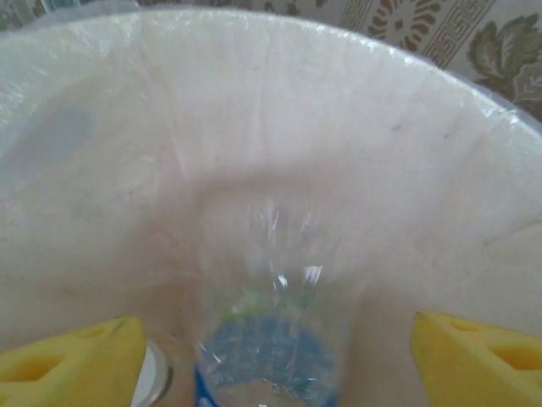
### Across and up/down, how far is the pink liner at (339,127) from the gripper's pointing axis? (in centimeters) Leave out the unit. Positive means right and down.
(3.2, -3.7)

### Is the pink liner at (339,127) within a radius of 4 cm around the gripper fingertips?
no

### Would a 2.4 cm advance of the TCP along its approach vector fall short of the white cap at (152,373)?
yes

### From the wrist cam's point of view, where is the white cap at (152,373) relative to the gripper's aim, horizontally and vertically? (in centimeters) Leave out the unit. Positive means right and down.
(-6.9, 9.4)

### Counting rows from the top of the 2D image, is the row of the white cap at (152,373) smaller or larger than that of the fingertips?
larger

